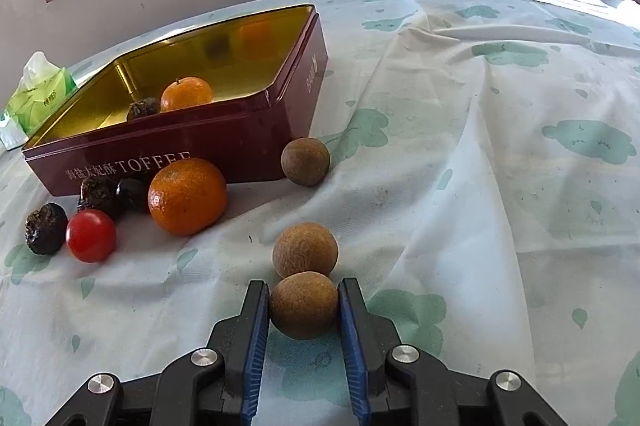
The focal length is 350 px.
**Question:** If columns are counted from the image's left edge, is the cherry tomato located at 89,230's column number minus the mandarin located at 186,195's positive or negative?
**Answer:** negative

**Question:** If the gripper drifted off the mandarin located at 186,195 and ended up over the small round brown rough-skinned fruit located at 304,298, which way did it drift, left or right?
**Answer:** right

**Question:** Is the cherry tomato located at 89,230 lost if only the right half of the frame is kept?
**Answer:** yes

